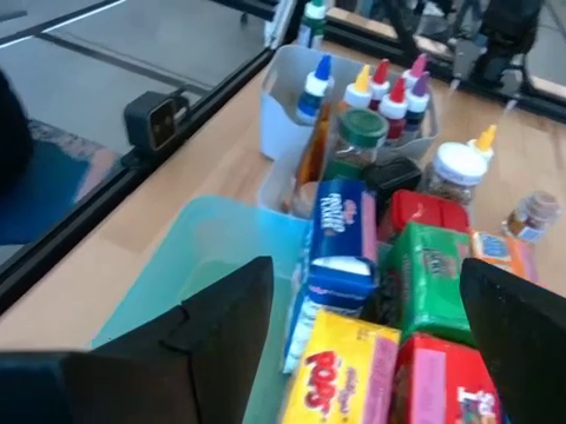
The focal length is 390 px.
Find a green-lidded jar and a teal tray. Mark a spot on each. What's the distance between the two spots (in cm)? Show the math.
Green-lidded jar: pixel (359, 136), depth ≈ 32.4 cm
Teal tray: pixel (223, 233), depth ≈ 31.2 cm
Gap across the image ≈ 13.8 cm
Depth gap = 32.4 − 31.2 = 1.2 cm
Total distance = √(gap across the image² + depth gap²) = √(13.8² + 1.2²) = 13.9 cm
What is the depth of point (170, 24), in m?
2.435
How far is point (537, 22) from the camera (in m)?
0.614
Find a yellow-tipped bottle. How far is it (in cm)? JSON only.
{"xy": [480, 145], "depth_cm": 37.2}
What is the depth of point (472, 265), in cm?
10.0
